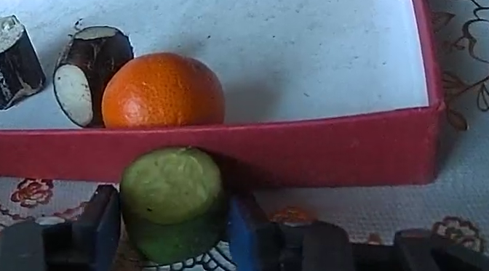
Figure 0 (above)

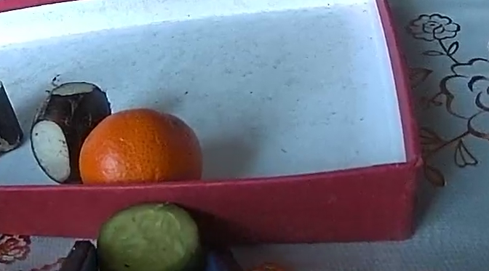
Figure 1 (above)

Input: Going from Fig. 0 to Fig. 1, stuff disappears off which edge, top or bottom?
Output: Bottom
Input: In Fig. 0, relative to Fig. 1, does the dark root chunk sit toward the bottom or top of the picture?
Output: Top
